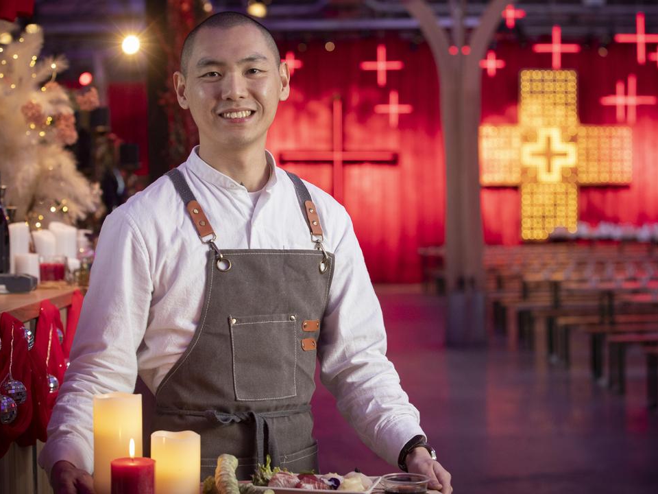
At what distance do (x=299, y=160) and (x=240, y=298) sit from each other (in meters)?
16.4

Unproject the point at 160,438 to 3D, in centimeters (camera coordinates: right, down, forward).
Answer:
(-23, 25, 144)

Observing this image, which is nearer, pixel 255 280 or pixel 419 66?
pixel 255 280

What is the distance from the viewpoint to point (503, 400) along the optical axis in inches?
287

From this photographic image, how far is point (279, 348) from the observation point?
72.5 inches

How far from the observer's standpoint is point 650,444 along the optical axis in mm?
5935

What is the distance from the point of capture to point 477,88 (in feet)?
33.4

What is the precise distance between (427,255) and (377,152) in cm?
198

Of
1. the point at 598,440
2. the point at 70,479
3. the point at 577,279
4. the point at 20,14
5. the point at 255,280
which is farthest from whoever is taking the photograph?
the point at 577,279

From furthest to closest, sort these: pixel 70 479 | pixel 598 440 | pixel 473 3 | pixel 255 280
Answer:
pixel 473 3
pixel 598 440
pixel 255 280
pixel 70 479

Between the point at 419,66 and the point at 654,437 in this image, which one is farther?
the point at 419,66

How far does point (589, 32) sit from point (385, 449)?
58.5 feet

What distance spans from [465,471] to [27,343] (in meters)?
3.30

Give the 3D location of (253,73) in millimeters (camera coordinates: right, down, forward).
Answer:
(-129, -299, 1847)

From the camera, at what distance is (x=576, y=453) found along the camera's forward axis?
18.7 feet

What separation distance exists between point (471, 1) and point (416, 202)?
354cm

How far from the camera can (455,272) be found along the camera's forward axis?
10402 millimetres

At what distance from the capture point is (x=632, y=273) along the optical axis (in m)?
8.52

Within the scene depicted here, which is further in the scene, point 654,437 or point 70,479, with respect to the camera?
point 654,437

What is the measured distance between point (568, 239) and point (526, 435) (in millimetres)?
9623

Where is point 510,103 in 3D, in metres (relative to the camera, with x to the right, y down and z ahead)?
(3.11, -2.46, 18.25)

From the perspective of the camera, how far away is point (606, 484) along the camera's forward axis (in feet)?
16.5

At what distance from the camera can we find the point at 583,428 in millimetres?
6339
